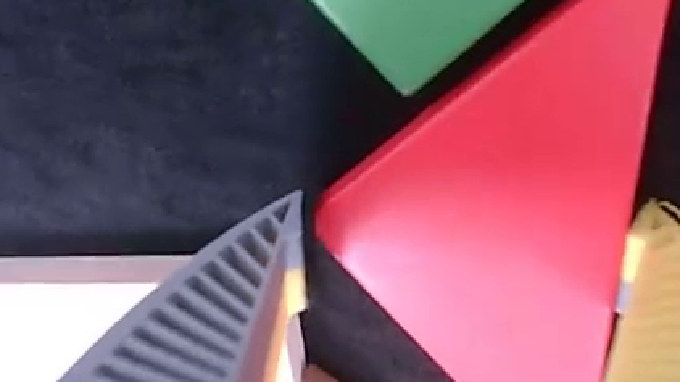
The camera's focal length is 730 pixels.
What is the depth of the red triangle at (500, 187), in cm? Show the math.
Real span ≈ 4.0 cm
Endpoints: (362, 162), (630, 211)
Apparent span = √((630 - 362)² + (211 - 162)²) = 272 px
Distance from the camera = focal length · real span / apparent span = 730 · 4.0 / 272 = 10.7 cm
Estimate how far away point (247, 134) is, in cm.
12.1
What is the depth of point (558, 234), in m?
0.11
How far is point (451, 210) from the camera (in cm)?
11.1
